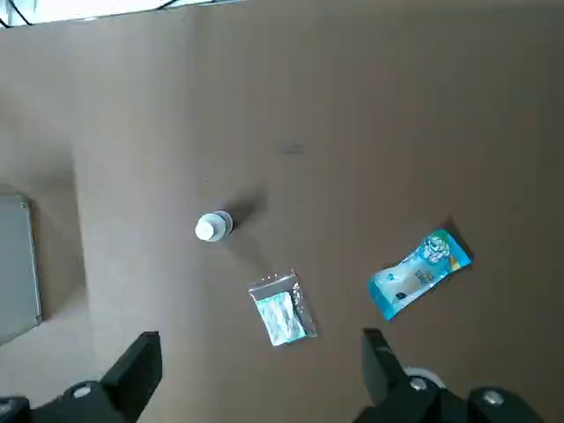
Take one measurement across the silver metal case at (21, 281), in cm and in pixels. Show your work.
Physical span ≈ 24.7 cm
Endpoints: (21, 195), (21, 335)
Span in pixels = 335 - 195 = 140 px
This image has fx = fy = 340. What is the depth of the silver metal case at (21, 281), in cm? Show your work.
Distance from the camera = focal length × physical span / span in pixels = 340 × 24.7 / 140 = 60.0 cm
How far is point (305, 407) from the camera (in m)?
0.621
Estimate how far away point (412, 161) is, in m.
0.569
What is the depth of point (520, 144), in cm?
55.2
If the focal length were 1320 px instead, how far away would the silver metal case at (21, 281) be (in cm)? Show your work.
Distance from the camera = focal length × physical span / span in pixels = 1320 × 24.7 / 140 = 232.9 cm
